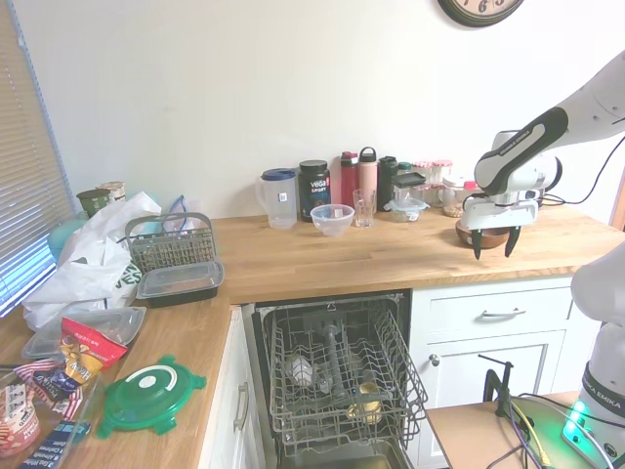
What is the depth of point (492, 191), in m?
0.871
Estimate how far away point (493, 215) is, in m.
1.017
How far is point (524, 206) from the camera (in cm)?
101.6
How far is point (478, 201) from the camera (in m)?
1.007
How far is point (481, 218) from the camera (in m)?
1.018
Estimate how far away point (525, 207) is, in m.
1.017
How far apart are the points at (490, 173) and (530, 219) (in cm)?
27.5
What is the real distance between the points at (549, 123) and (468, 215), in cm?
33.8
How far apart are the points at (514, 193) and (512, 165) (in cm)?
19.4
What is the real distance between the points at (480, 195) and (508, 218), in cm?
10.0
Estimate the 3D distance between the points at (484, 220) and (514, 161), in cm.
25.5
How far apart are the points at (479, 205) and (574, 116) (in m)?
0.346
